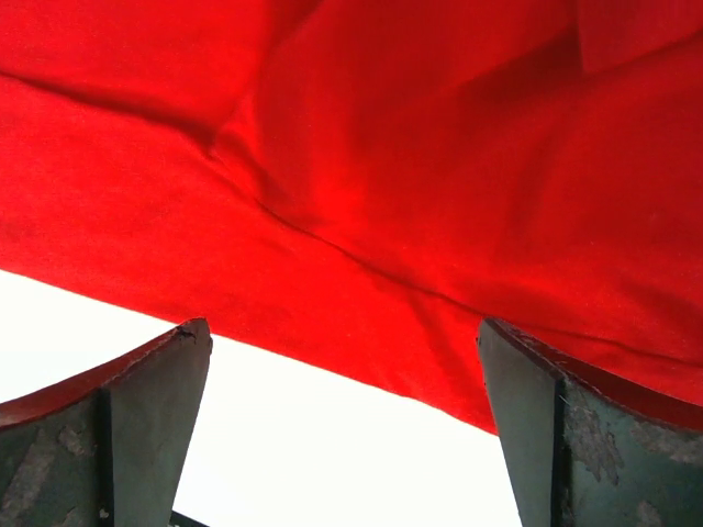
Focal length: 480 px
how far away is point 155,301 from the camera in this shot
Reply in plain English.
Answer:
That's 0.248 metres.
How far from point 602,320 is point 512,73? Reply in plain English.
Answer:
It comes to 0.092 metres.
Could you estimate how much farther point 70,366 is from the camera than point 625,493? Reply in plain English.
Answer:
Roughly 0.244 metres.
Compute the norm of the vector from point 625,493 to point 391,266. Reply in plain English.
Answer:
Around 0.124 metres, point to point.
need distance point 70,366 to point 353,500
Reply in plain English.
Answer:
Around 0.206 metres, point to point.
